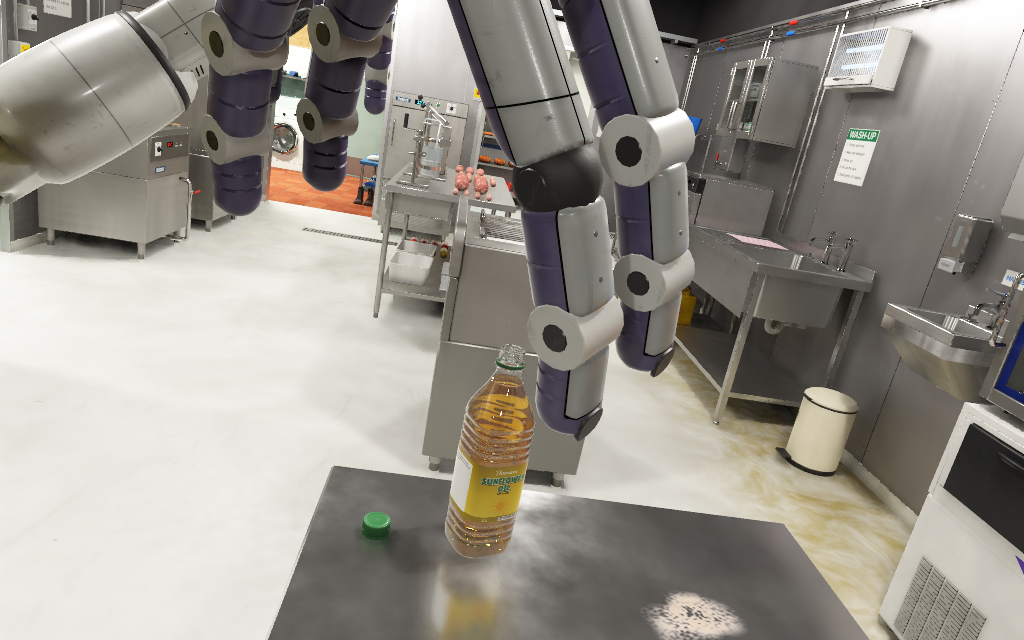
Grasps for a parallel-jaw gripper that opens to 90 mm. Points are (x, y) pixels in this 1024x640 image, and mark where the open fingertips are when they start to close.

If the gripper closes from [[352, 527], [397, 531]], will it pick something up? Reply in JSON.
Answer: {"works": true}

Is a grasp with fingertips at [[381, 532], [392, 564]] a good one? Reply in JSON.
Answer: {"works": false, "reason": "finger_hits_object"}

